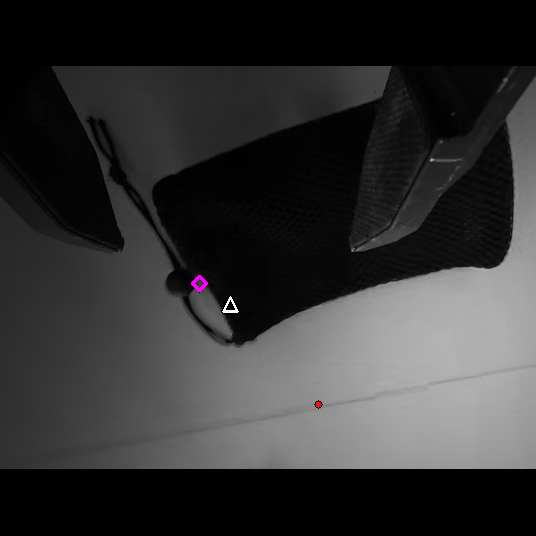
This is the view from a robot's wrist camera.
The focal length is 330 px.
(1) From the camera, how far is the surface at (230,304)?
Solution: 18 centimeters.
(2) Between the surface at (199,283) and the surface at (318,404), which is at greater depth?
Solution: The surface at (318,404).
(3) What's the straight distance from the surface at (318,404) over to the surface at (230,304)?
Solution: 13 centimeters.
